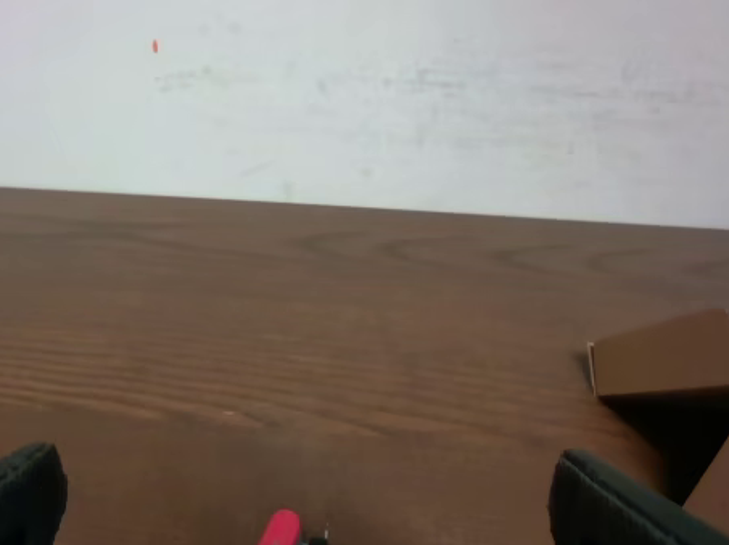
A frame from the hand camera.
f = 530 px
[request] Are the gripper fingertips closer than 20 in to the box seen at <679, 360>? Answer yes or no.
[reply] yes
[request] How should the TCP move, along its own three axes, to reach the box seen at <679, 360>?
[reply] 8.0 in right / 3.3 in down / 6.5 in forward
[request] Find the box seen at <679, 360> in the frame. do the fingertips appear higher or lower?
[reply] lower
